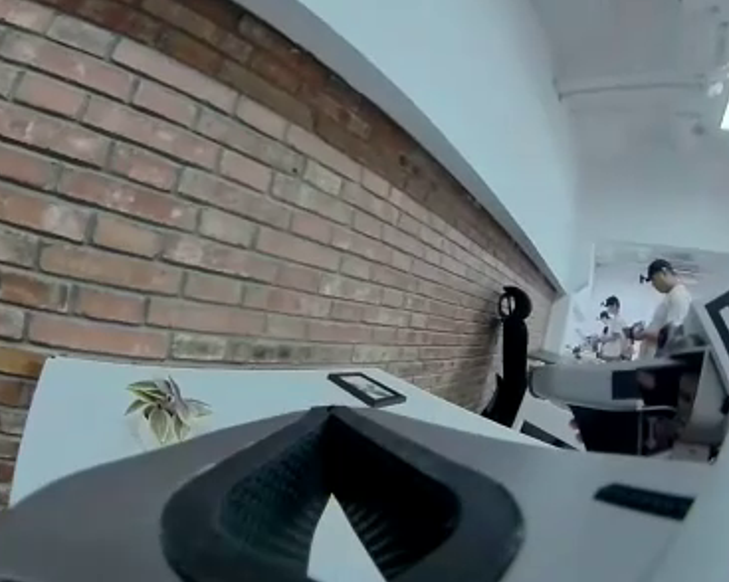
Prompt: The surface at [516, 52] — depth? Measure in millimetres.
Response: ~1136 millimetres

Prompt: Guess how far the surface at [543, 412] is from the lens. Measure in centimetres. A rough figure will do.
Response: ~105 centimetres

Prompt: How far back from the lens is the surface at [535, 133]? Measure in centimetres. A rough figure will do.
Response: ~142 centimetres

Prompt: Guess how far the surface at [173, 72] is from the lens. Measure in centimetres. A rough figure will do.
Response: ~36 centimetres

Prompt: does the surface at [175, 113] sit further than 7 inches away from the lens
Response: yes

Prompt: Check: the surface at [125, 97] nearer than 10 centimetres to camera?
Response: no

